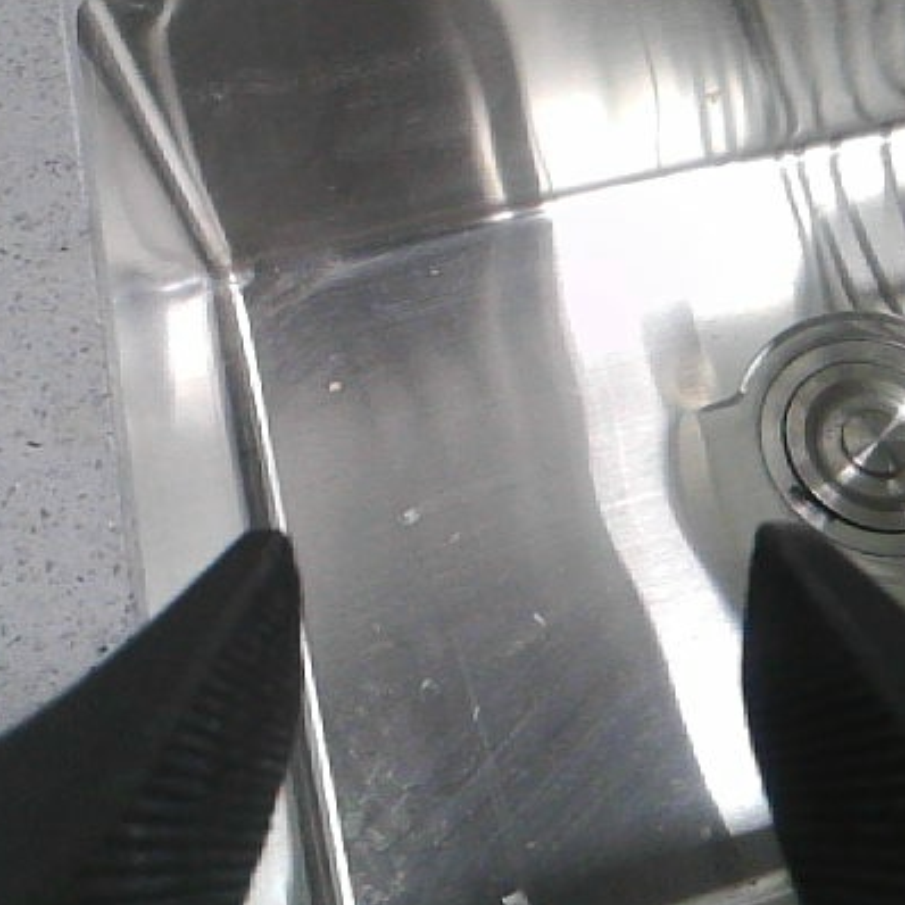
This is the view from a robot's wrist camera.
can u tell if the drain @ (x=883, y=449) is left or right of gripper Right
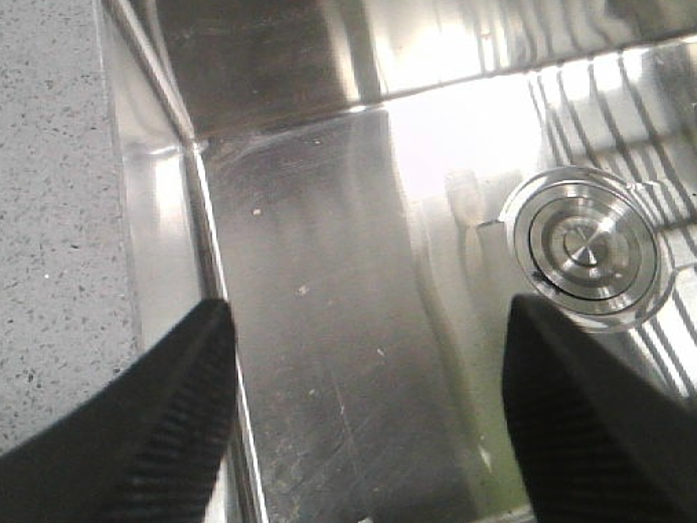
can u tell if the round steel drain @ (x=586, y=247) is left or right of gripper Right
